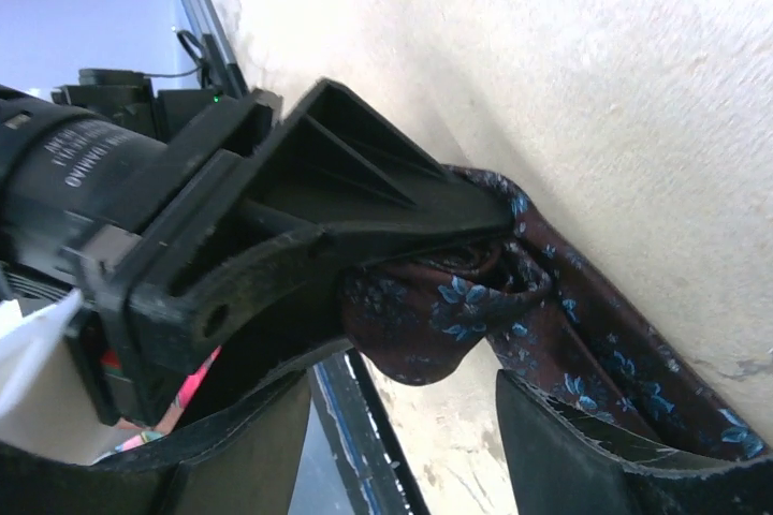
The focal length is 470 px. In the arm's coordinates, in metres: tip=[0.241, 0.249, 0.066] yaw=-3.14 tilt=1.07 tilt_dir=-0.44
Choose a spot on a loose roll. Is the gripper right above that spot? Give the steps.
Loose roll: at (448, 306)
Going straight down, the gripper lands at: (434, 365)
Offset right in the picture ≈ 0.005 m
Offset up in the picture ≈ 0.023 m
Picture right, in the arm's axes = (cos(yaw), sin(yaw)) = (cos(-3.14), sin(-3.14)) = (-1.000, -0.002)
Picture up, in the arm's axes = (-sin(yaw), cos(yaw)) = (0.002, -1.000)
Move = offset right * picture right + offset up * picture up = 0.005 * (-1.000, -0.002) + 0.023 * (0.002, -1.000) = (-0.005, -0.023) m
Target = tip + move = (0.241, 0.249) + (-0.005, -0.023) = (0.236, 0.226) m
Distance to move = sqrt((-0.005)^2 + (-0.023)^2) = 0.024 m
Lined up (within 0.02 m)? 0.024 >= 0.02, so no
